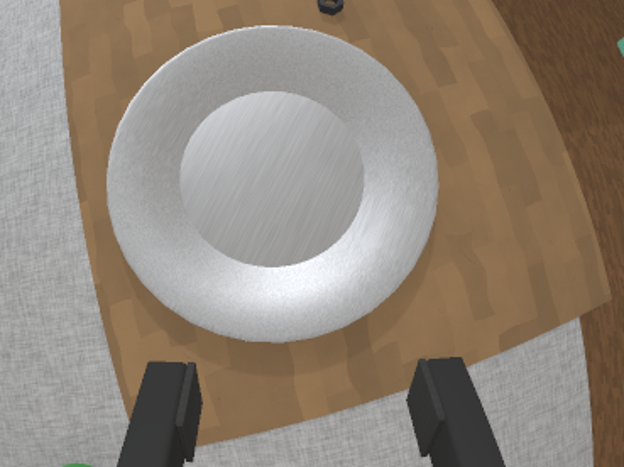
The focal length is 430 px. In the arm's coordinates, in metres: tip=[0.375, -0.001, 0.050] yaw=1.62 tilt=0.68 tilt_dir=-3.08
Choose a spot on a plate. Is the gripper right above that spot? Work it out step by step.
Plate: at (273, 183)
Going straight down, the gripper lands at: (293, 344)
Error right in the image: about -0.013 m
Error up in the image: about 0.107 m
Image right, in the arm's axes = (cos(yaw), sin(yaw)) = (cos(1.62), sin(1.62)) = (-0.049, 0.999)
Image up, in the arm's axes = (-sin(yaw), cos(yaw)) = (-0.999, -0.049)
Move = error right * image right + error up * image up = -0.013 * (-0.049, 0.999) + 0.107 * (-0.999, -0.049) = (-0.106, -0.018) m
Goal = tip + move = (0.375, -0.001) + (-0.106, -0.018) = (0.269, -0.019) m
Distance to move = sqrt((-0.106)^2 + (-0.018)^2) = 0.108 m
Lined up (within 0.02 m)? 0.108 >= 0.02, so no
